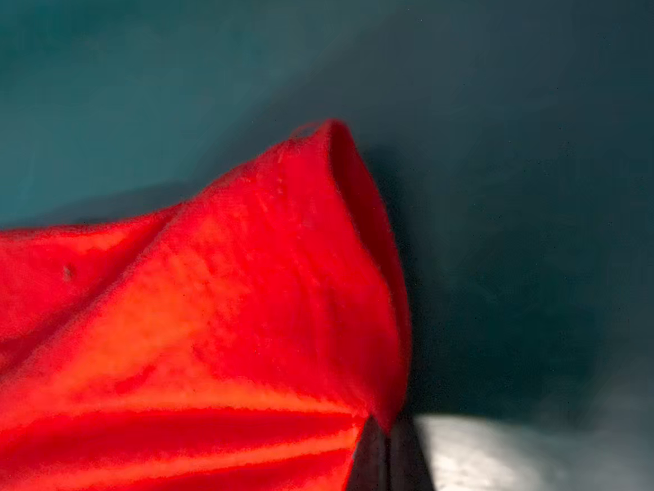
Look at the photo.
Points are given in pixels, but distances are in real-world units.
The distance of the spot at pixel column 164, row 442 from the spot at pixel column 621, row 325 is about 123 millimetres.
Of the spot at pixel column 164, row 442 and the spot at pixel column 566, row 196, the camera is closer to the spot at pixel column 566, row 196.
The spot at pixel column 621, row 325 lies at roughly 74 millimetres from the camera.
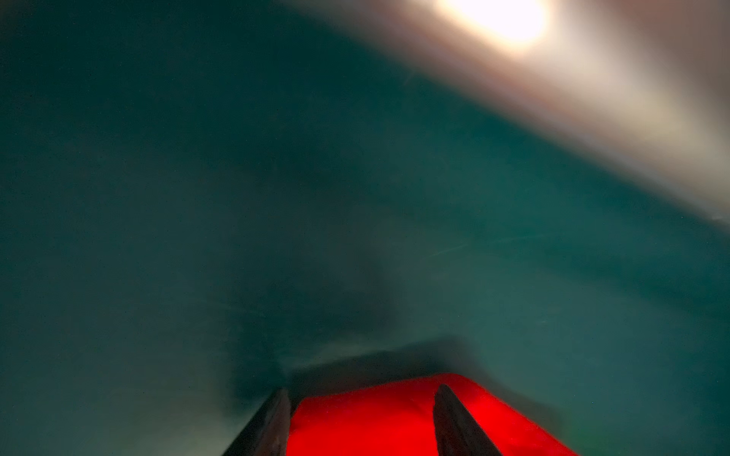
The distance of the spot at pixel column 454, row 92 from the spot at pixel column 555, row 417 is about 179 millimetres.
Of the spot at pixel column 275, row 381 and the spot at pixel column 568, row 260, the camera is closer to the spot at pixel column 275, row 381.
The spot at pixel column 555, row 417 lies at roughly 148 millimetres from the camera.
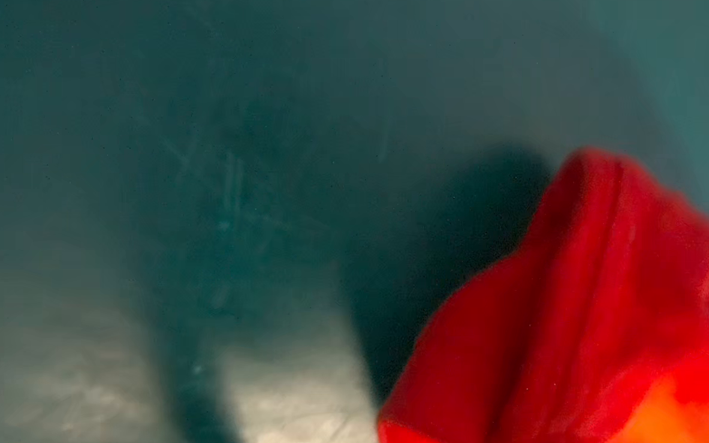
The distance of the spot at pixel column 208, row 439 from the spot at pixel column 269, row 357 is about 22 millimetres.
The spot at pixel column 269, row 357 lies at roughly 89 millimetres from the camera.
